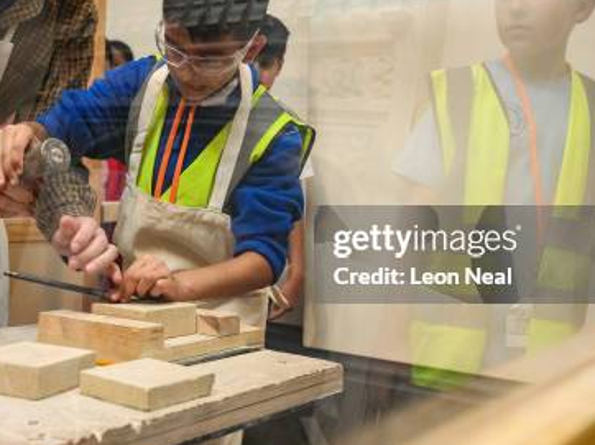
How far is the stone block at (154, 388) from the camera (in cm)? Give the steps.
Edge pixels: (79, 384), (213, 384)
True size ≈ 12.4 cm
Apparent size = 213 - 79 = 134 px
Focal length ≈ 700 px
Depth = focal length · true size / apparent size = 700 · 12.4 / 134 = 64.8 cm
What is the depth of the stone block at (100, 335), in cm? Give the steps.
Edge pixels: (36, 327), (163, 346)
True size ≈ 13.6 cm
Apparent size = √((163 - 36)² + (346 - 327)²) = 128 px
Depth = focal length · true size / apparent size = 700 · 13.6 / 128 = 74.4 cm
